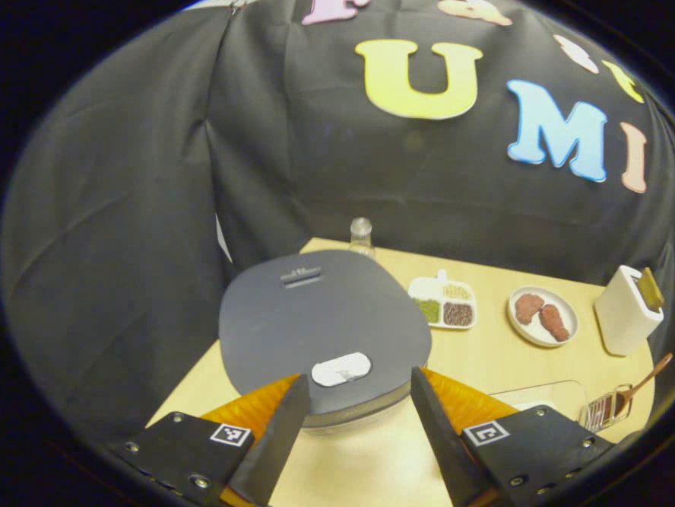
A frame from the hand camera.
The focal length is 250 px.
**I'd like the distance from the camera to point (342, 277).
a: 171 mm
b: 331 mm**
b

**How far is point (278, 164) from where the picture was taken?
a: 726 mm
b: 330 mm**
a

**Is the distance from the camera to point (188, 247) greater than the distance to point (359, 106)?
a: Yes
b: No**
a

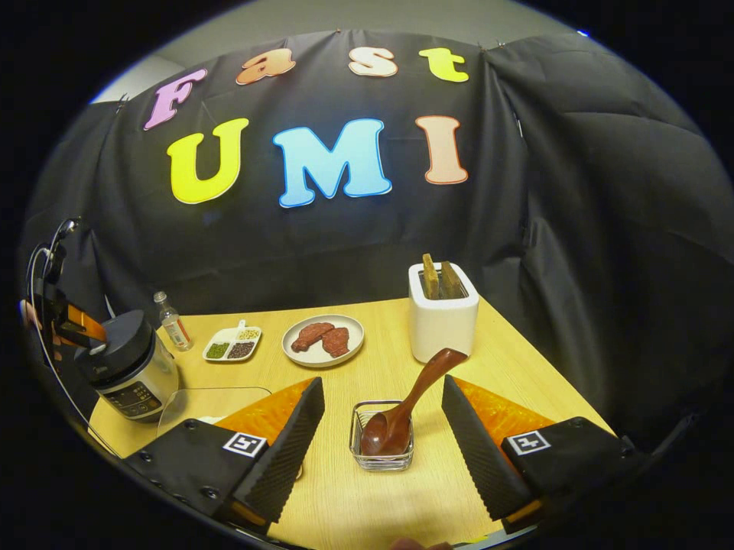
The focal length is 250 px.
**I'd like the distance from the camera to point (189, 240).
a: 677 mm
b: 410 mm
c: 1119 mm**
a

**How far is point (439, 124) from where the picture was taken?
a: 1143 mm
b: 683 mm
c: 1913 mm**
b

